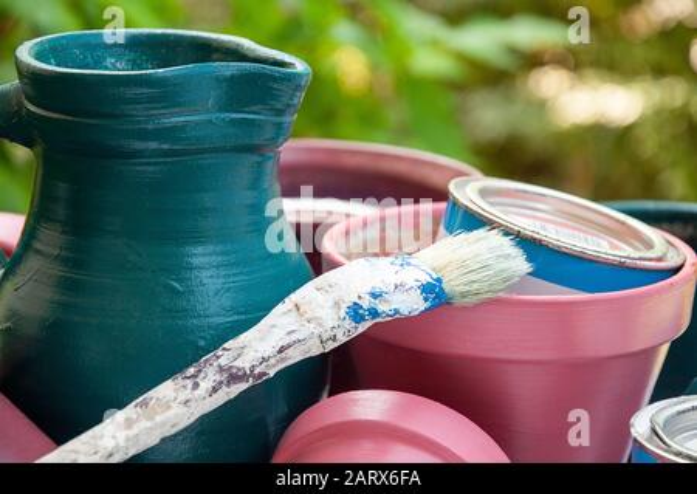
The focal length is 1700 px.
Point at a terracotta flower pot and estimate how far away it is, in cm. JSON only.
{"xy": [384, 434], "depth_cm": 62.0}
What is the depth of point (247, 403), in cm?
65.3
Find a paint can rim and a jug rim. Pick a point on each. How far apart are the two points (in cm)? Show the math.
Paint can rim: pixel (575, 211), depth ≈ 75.3 cm
Jug rim: pixel (186, 34), depth ≈ 69.0 cm
Difference in the image plane ≈ 18.0 cm
Depth difference = 75.3 - 69.0 = 6.3 cm
Total distance = sqrt(difference in the image plane^2 + depth difference^2) = sqrt(18.0^2 + 6.3^2) = 19.1 cm
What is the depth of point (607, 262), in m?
0.677
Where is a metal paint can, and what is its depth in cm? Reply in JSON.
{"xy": [564, 236], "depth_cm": 70.5}
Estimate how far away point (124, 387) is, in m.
0.640
